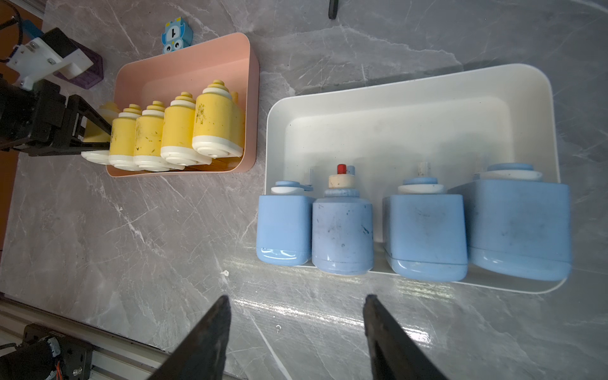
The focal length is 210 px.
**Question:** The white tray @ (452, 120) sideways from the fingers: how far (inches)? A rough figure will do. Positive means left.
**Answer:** -7

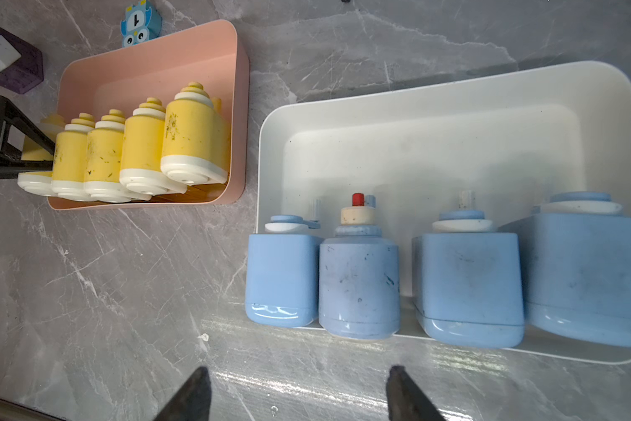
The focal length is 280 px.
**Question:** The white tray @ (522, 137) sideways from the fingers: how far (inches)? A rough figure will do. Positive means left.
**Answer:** -7

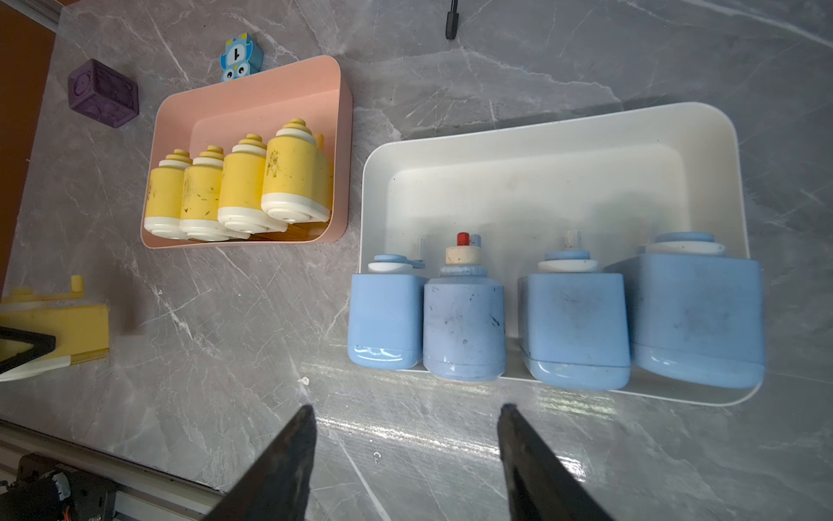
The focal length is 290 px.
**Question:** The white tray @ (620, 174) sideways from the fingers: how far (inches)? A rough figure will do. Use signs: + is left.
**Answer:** -7

